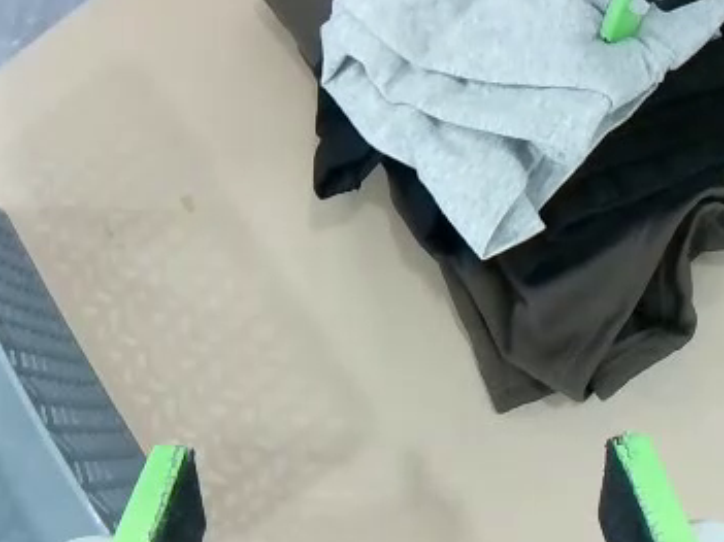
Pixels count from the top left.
Give an estimate of the distance between the surface at <31, 161> and the surface at <71, 429>.
[A] 0.126 metres
[B] 0.387 metres
[C] 0.221 metres
=> [C]
From the camera's point of view, which is nearer: the surface at <31, 161> or the surface at <71, 429>?
[A] the surface at <71, 429>
[B] the surface at <31, 161>
=> [A]
How far is the surface at <42, 93> from me, looking through this camera?
[A] 0.914 metres
[B] 0.509 metres
=> [B]
Could you estimate how much farther the surface at <362, 50> is from the camera than the surface at <514, 192>?
[A] 0.051 metres
[B] 0.027 metres
[C] 0.014 metres
[D] 0.007 metres
=> [A]
Estimate the camera's range to the surface at <56, 394>.
[A] 0.386 metres
[B] 0.609 metres
=> [A]
Give the depth of the surface at <335, 170> relative to the camera.
[A] 0.400 metres
[B] 0.282 metres
[C] 0.199 metres
=> [A]
Measure how far the surface at <42, 93> and the surface at <335, 170> are from each other.
[A] 0.148 metres
[B] 0.458 metres
[C] 0.805 metres
[D] 0.261 metres
=> [D]
